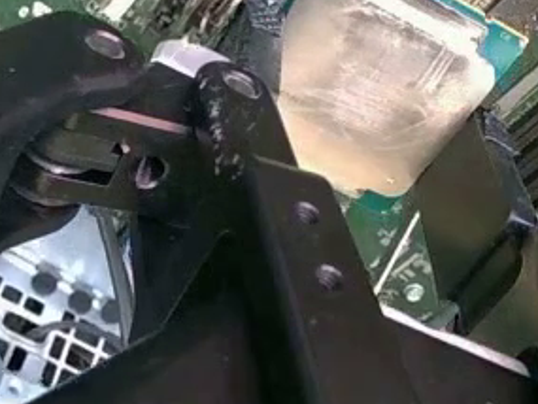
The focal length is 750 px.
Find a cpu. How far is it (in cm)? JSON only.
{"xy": [387, 74], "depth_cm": 14.4}
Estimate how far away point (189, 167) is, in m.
0.11
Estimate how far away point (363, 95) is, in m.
0.15
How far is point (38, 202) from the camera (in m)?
0.10
